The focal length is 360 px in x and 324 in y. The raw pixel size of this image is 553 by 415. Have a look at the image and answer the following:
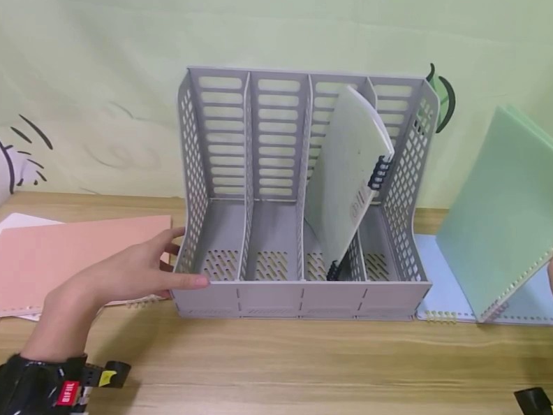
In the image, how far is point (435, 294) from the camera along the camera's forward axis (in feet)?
1.718

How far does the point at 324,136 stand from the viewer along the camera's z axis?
0.565 metres

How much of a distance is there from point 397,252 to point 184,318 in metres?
0.340

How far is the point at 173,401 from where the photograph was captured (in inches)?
16.26

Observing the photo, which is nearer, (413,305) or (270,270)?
(413,305)

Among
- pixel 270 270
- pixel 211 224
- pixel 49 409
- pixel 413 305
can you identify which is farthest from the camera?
pixel 211 224

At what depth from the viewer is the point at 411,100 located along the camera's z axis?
0.523 meters

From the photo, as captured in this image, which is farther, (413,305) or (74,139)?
(74,139)

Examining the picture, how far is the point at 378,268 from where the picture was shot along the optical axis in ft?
1.872

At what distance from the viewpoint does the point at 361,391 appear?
1.385 ft

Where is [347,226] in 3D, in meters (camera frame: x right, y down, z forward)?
(0.096, 0.028, 0.482)

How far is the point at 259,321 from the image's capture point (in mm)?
493

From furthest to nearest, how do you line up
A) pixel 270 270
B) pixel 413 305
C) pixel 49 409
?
pixel 270 270 → pixel 413 305 → pixel 49 409

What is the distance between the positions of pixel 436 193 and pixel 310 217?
0.779ft

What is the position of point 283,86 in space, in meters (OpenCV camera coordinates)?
(0.010, -0.187, 0.513)

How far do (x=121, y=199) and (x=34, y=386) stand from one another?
0.414 m

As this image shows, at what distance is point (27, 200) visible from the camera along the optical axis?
0.682m

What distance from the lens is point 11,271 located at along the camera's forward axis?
54.2 centimetres

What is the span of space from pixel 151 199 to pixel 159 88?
9.86 inches

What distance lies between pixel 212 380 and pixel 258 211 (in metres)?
0.329

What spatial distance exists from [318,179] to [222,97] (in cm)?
20.4

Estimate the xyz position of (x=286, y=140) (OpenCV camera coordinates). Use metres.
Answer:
(0.017, -0.117, 0.578)
